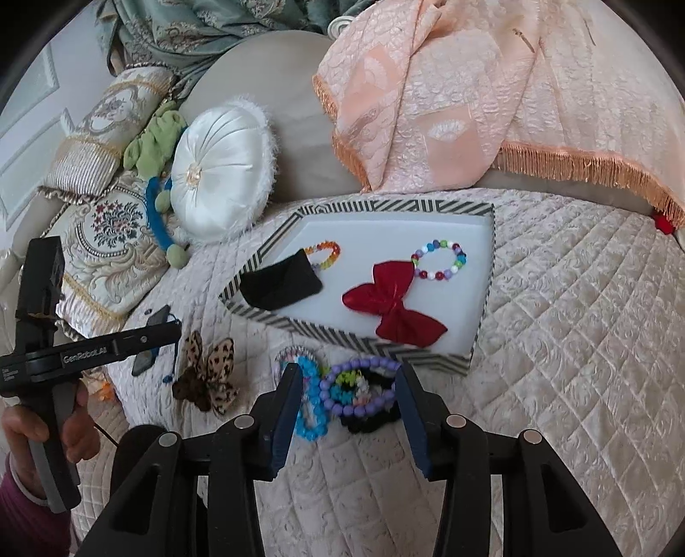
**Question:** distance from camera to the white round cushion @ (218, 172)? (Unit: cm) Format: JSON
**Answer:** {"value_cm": 48.4}

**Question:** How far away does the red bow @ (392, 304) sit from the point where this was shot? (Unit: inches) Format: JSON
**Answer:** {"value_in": 9.9}

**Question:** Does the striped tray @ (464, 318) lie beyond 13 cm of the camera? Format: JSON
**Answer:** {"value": true}

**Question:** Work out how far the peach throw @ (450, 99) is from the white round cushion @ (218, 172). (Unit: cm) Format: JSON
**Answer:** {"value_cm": 48.3}

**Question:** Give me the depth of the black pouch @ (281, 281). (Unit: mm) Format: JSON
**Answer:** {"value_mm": 322}

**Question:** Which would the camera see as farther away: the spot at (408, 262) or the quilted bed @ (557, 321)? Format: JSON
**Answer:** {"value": "spot at (408, 262)"}

